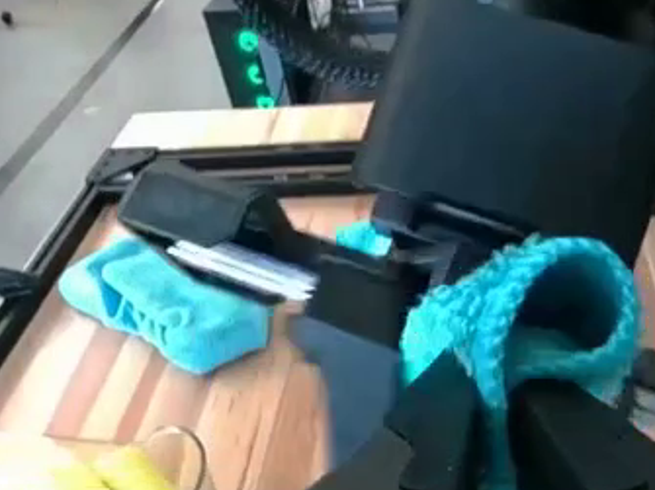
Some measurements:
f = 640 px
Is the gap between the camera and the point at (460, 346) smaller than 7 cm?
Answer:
No
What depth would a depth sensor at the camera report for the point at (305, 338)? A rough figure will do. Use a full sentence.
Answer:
The point at (305, 338) appears at a camera distance of 15 cm.
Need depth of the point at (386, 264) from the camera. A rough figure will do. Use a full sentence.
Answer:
The camera is separated from the point at (386, 264) by 16 cm.
